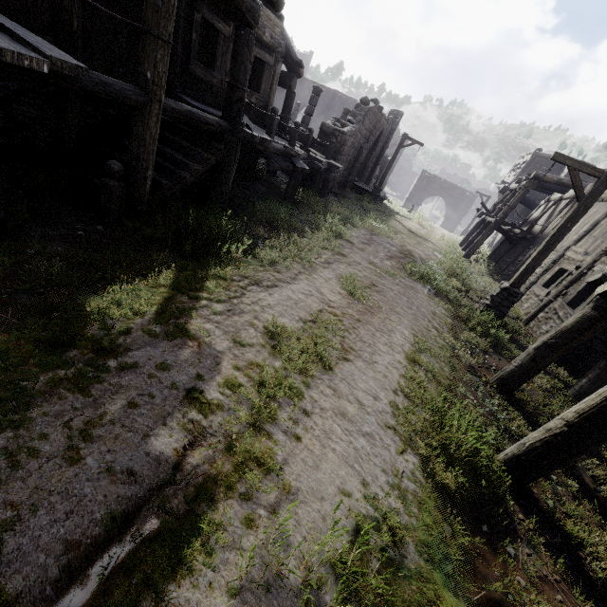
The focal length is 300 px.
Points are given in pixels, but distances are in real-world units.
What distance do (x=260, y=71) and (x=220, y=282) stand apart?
917 cm

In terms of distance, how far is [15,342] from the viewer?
9.62ft

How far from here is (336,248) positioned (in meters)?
9.10

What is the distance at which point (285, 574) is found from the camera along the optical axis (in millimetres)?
2166

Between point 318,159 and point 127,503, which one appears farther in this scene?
point 318,159

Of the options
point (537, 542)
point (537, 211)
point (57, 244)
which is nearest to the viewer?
point (537, 542)

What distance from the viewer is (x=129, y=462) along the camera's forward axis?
2463mm

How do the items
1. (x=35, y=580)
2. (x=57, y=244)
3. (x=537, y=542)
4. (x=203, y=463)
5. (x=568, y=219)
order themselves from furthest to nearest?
(x=568, y=219)
(x=57, y=244)
(x=537, y=542)
(x=203, y=463)
(x=35, y=580)

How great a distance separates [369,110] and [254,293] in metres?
16.3

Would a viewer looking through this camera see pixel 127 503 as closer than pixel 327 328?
Yes

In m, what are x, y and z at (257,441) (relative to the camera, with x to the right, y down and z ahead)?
(-0.46, 1.38, 3.04)

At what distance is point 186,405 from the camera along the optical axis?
3.06 m

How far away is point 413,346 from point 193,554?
4.82 metres

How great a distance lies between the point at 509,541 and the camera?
11.6 ft

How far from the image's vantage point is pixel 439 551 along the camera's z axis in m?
3.10

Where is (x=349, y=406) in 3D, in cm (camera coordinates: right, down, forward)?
(59, 131, 388)

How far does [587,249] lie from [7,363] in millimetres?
15570

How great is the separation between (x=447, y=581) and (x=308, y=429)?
179 cm

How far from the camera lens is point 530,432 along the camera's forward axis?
5.23 metres

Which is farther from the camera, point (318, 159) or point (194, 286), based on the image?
point (318, 159)

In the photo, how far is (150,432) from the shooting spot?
271cm

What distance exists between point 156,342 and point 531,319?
1239 centimetres

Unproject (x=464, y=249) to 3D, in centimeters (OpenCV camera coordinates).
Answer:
(1057, -352, 1995)
